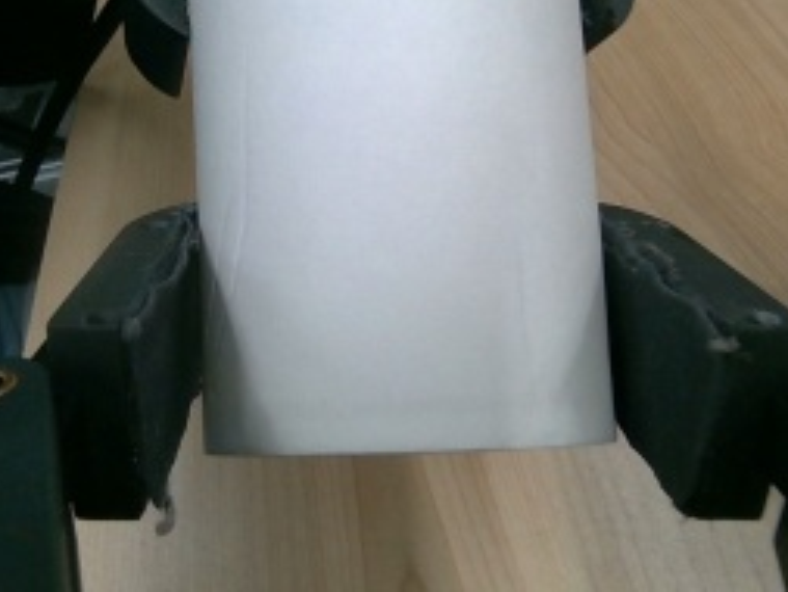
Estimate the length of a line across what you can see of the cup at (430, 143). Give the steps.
Real span ~ 5.1 cm
Opposite edges: (198, 153), (590, 137)
Span in pixels = sqrt((590 - 198)**2 + (153 - 137)**2) = 392 px
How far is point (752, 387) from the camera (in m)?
0.07
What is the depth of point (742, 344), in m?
0.06
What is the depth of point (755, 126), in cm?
26.8
